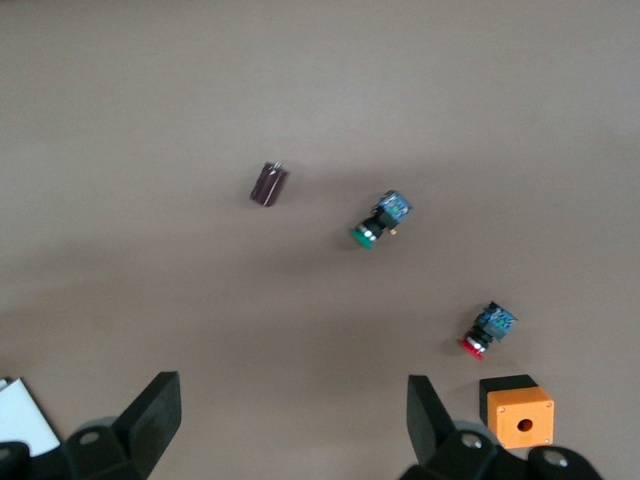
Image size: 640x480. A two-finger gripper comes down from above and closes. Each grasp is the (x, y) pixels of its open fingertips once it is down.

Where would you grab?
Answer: [[364, 204], [398, 235]]

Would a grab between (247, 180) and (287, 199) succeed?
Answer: Yes

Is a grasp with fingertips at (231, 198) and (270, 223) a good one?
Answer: No

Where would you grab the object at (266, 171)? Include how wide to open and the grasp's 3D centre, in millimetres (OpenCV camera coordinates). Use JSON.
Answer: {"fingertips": [[252, 174], [289, 193]], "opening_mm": 52, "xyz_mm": [-67, -75, 503]}

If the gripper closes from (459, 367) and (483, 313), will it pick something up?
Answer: No

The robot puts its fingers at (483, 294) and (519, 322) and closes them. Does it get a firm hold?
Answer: Yes

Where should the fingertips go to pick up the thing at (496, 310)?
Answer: [[453, 340], [503, 302]]

